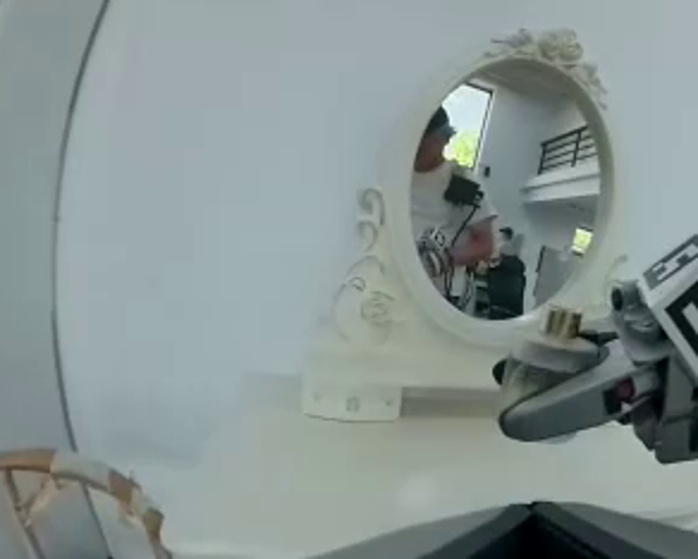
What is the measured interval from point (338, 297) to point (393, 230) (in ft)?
0.571

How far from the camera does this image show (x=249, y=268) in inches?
32.64

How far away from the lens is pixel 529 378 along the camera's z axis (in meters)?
0.218

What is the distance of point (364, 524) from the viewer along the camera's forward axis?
0.416 metres

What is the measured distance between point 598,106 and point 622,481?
2.716 feet

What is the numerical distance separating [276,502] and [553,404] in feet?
1.354

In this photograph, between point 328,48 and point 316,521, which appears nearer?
point 316,521

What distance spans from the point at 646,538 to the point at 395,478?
1.685ft

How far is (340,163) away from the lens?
2.563ft

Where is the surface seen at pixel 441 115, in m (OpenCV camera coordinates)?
(0.173, -0.356, 0.751)

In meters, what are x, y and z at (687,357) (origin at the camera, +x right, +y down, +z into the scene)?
(0.189, 0.041, 0.141)

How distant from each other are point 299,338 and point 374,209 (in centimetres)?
32.4

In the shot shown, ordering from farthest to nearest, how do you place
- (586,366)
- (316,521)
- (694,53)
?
(694,53) → (316,521) → (586,366)

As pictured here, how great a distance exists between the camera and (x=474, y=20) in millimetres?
702

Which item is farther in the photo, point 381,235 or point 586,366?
point 381,235

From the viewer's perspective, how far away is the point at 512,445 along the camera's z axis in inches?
23.16

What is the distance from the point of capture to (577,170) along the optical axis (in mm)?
754

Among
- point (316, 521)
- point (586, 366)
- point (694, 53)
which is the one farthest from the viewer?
point (694, 53)

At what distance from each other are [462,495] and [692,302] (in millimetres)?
451

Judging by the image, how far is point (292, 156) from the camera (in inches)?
31.10

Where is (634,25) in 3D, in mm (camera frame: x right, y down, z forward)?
(629, -705, 647)

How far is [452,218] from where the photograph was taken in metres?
0.803
